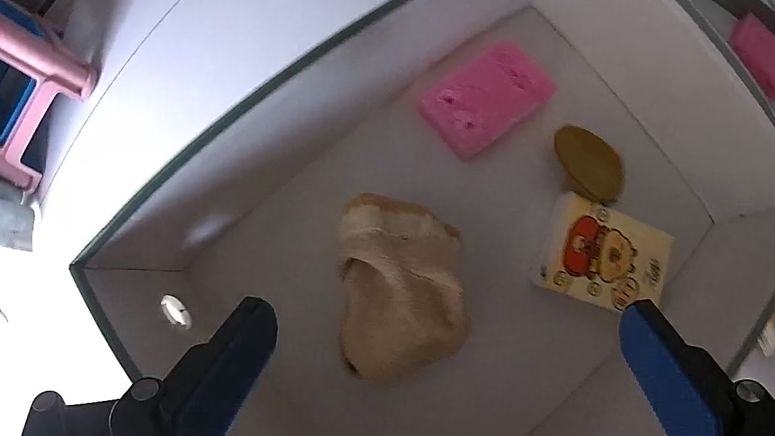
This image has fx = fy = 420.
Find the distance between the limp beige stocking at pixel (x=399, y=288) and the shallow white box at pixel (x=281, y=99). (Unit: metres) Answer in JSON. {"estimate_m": 0.086}
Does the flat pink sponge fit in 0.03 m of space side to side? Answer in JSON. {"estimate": false}
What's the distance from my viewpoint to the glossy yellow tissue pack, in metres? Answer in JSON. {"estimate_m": 0.204}
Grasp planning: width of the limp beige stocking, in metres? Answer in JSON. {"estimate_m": 0.051}
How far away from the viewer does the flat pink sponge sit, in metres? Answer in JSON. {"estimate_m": 0.218}
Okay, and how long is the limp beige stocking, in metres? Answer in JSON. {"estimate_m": 0.077}
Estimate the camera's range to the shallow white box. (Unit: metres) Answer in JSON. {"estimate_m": 0.138}
